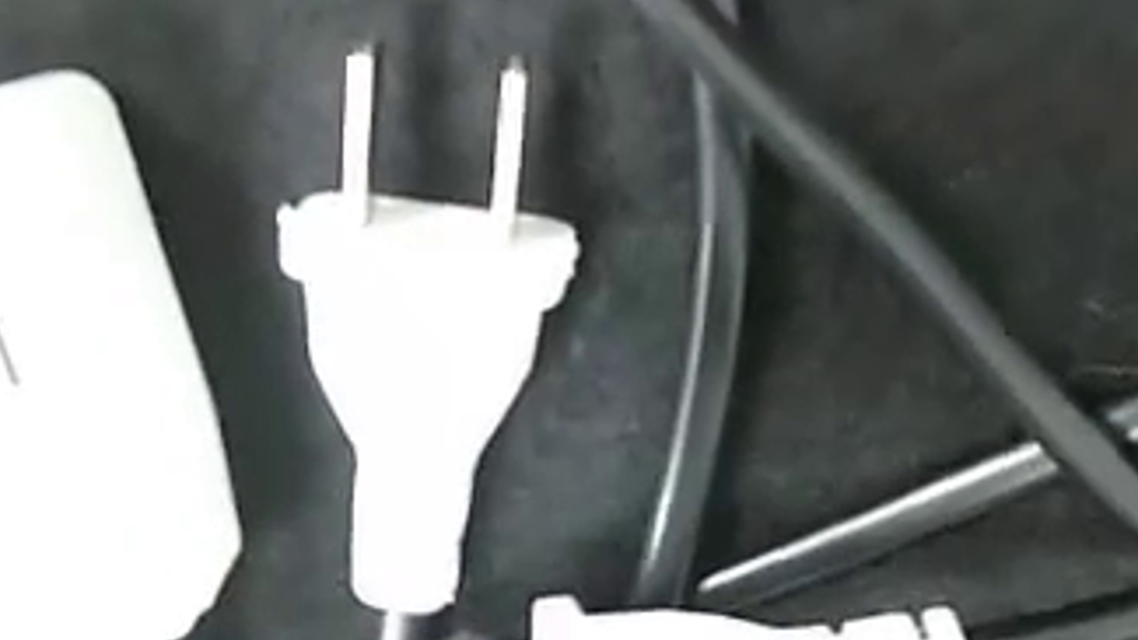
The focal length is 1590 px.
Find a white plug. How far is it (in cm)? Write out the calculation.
Location: (428, 295)
Endpoints: (303, 287), (530, 368)
Apparent span = √((530 - 303)² + (368 - 287)²) = 241 px
Actual span ≈ 2.0 cm
Depth = focal length · actual span / apparent span = 1590 · 2.0 / 241 = 13.2 cm
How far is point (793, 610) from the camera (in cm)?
15.2
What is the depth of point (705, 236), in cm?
13.7
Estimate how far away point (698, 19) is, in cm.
13.0
